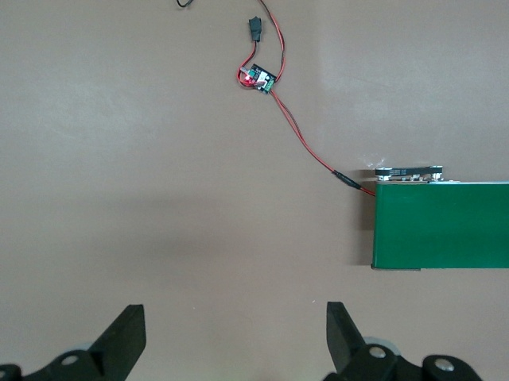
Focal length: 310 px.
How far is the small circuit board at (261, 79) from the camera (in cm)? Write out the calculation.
Actual span ≈ 5.0 cm
Edge pixels: (248, 71), (272, 86)
Span in pixels = √((272 - 248)² + (86 - 71)²) = 28 px
Depth = focal length × actual span / span in pixels = 310 × 5.0 / 28 = 55.4 cm
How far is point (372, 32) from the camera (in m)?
0.535
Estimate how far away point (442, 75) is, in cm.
54.0
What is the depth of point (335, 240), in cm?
60.3
